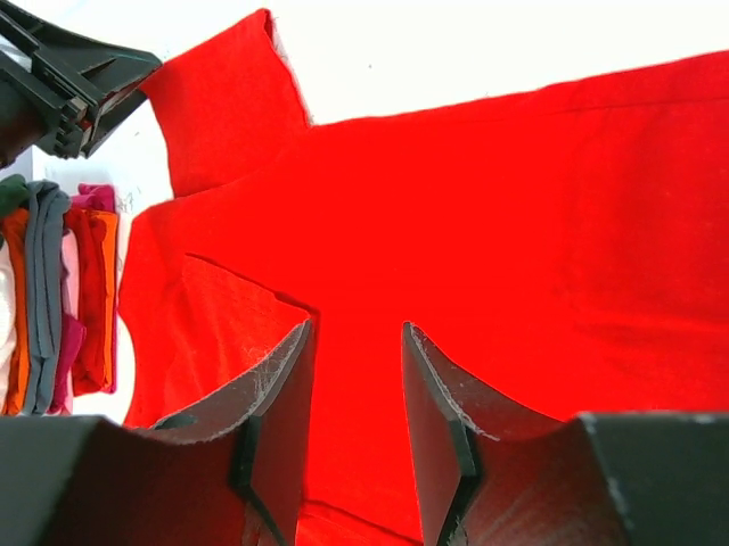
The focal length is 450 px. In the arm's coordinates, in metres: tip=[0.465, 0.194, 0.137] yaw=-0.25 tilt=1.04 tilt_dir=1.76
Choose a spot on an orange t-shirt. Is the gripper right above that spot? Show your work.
Orange t-shirt: pixel (18, 380)
Spot straight below the gripper: (484, 317)
Error right in the picture ≈ -0.412 m
Error up in the picture ≈ -0.067 m
Picture right, in the arm's axes = (cos(yaw), sin(yaw)) = (cos(-0.25), sin(-0.25)) = (0.969, -0.247)
Picture up, in the arm's axes = (-sin(yaw), cos(yaw)) = (0.247, 0.969)
Move = error right · picture right + error up · picture up = -0.412 · (0.969, -0.247) + (-0.067) · (0.247, 0.969) = (-0.416, 0.037) m
Goal = tip + move = (0.465, 0.194) + (-0.416, 0.037) = (0.049, 0.231) m
Length of the move = √((-0.416)² + 0.037²) = 0.418 m
Lined up (within 0.02 m)? 0.418 ≥ 0.02, so no
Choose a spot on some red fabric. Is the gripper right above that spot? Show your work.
Red fabric: pixel (236, 130)
Spot straight below the gripper: (484, 317)
Error right in the picture ≈ -0.199 m
Error up in the picture ≈ 0.145 m
Picture right, in the arm's axes = (cos(yaw), sin(yaw)) = (cos(-0.25), sin(-0.25)) = (0.969, -0.247)
Picture up, in the arm's axes = (-sin(yaw), cos(yaw)) = (0.247, 0.969)
Move = error right · picture right + error up · picture up = -0.199 · (0.969, -0.247) + 0.145 · (0.247, 0.969) = (-0.157, 0.190) m
Goal = tip + move = (0.465, 0.194) + (-0.157, 0.190) = (0.308, 0.384) m
Length of the move = √((-0.157)² + 0.190²) = 0.246 m
Lined up (within 0.02 m)? 0.246 ≥ 0.02, so no
